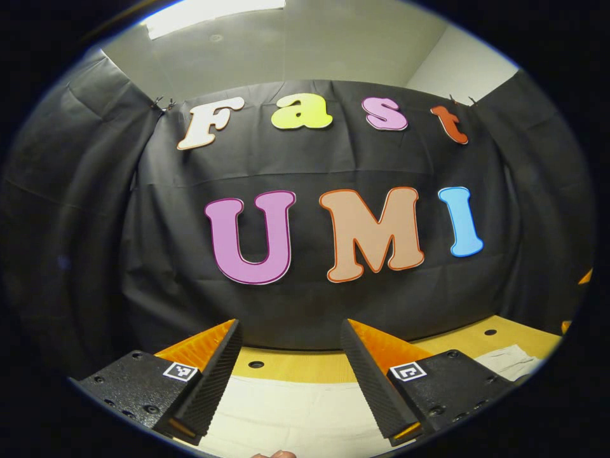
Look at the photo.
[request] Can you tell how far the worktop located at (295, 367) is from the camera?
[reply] 48.9 centimetres
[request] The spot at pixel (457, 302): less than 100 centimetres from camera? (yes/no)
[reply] Yes
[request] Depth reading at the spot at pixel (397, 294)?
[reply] 53.6 centimetres
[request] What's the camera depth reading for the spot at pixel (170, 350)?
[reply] 7.8 centimetres
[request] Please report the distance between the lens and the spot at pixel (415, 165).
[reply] 60.0 centimetres
